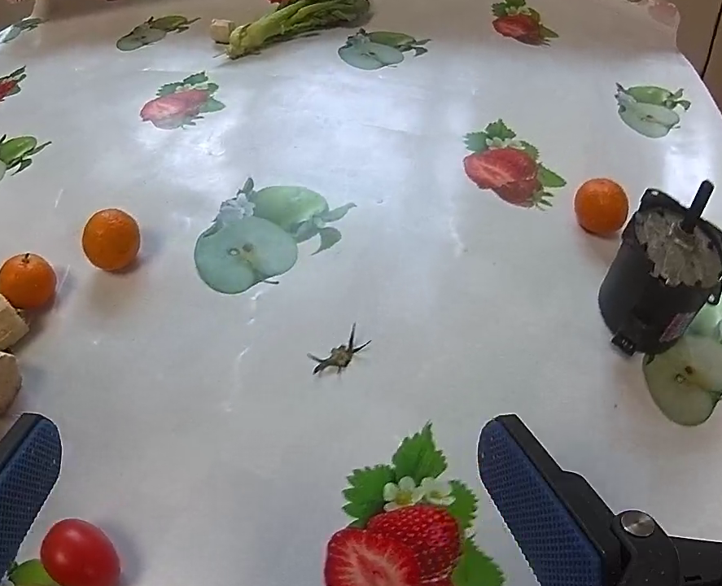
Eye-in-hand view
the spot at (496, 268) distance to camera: 28 centimetres.
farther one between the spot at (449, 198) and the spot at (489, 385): The spot at (449, 198).
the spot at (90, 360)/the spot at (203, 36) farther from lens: The spot at (203, 36).
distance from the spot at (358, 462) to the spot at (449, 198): 17 centimetres.
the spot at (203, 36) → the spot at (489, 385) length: 45 centimetres.
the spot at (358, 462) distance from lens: 21 centimetres.
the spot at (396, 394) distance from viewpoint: 23 centimetres.
